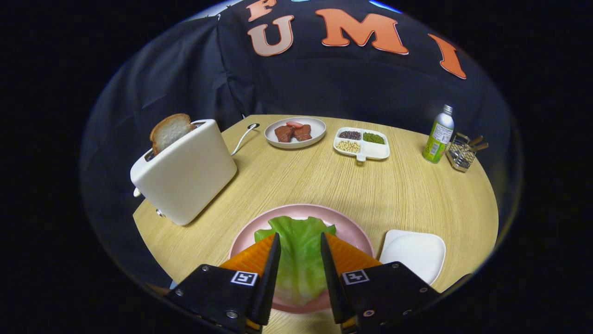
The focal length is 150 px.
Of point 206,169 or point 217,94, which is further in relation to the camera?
point 217,94

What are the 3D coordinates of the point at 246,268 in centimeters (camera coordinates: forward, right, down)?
(7.5, -3.6, 7.1)

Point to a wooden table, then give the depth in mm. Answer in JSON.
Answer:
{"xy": [300, 181], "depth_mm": 332}

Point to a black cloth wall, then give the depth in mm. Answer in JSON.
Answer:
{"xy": [324, 88], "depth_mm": 616}

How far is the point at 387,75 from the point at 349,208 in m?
0.619

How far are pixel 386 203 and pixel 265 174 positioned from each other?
280mm

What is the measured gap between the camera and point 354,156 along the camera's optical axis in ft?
1.245

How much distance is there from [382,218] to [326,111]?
25.61 inches

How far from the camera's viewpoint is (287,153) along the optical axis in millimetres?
420

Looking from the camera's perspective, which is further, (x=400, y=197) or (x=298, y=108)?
(x=298, y=108)

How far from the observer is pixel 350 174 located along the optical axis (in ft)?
1.082

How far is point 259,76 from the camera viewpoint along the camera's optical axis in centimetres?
72.6

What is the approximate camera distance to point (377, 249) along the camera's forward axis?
187mm

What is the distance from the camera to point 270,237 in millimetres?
132

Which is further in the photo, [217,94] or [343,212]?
[217,94]

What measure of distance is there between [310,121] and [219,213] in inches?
18.26

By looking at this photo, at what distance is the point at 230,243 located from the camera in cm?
22.2

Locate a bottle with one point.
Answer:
(438, 135)

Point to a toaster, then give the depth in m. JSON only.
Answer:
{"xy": [185, 174], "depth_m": 0.222}

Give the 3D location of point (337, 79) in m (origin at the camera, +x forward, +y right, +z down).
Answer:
(0.549, 0.165, -0.481)

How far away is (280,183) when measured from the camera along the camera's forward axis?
1.094ft
